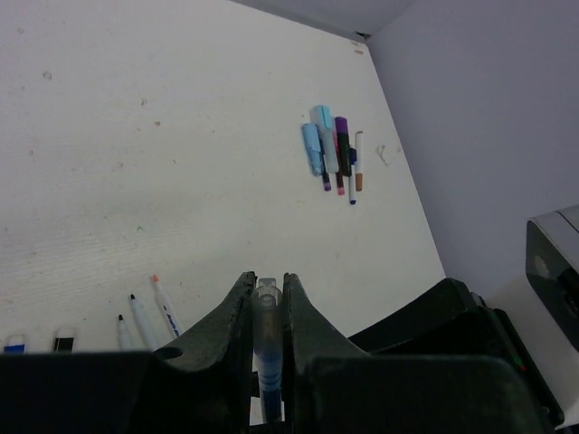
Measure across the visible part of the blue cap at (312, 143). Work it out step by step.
Actual span ~ 8.3 cm
Opposite edges: (308, 123), (319, 174)
Span in the image = sqrt((319 - 308)**2 + (174 - 123)**2) = 52 px
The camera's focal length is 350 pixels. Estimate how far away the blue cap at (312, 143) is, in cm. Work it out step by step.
Depth = focal length * actual span / span in the image = 350 * 8.3 / 52 = 55.9 cm
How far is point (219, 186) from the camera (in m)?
0.428
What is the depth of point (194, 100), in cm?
43.7
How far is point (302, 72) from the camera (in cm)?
59.8
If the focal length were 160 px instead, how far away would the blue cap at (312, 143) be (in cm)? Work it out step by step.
Depth = focal length * actual span / span in the image = 160 * 8.3 / 52 = 25.5 cm
